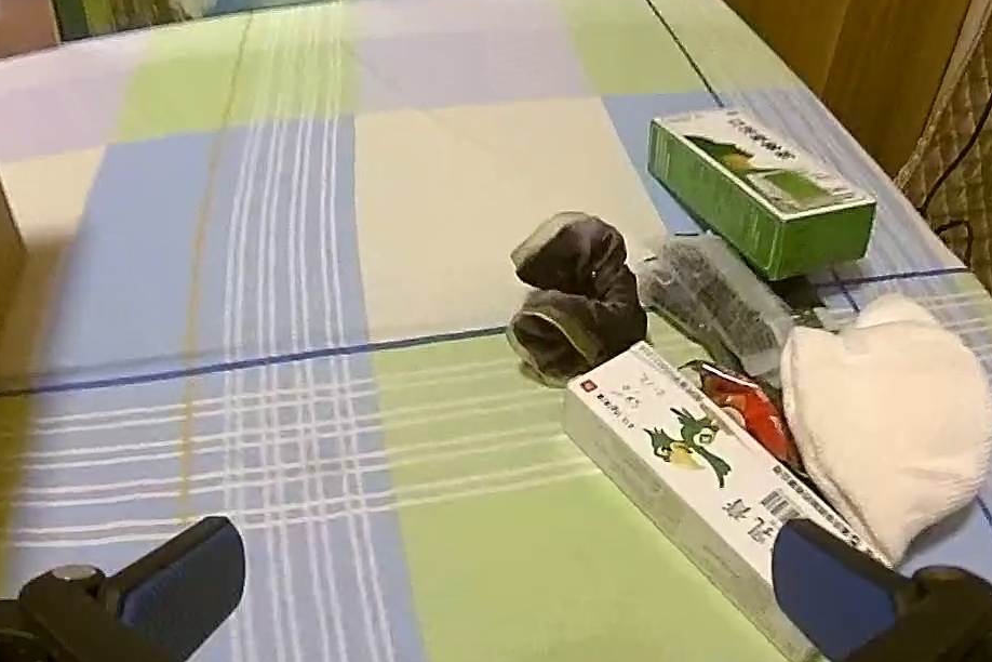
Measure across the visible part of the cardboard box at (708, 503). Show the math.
Real size: about 4.4 cm
Edge pixels: (671, 540), (763, 450)
Apparent size = sqrt((763 - 671)^2 + (540 - 450)^2) = 129 px
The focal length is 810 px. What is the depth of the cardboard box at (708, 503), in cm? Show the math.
Depth = focal length * real size / apparent size = 810 * 4.4 / 129 = 27.6 cm
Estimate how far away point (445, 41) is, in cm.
50.7
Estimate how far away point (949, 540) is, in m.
0.272
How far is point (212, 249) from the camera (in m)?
0.358
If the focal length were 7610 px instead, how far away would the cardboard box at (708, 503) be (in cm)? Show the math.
Depth = focal length * real size / apparent size = 7610 * 4.4 / 129 = 259.6 cm
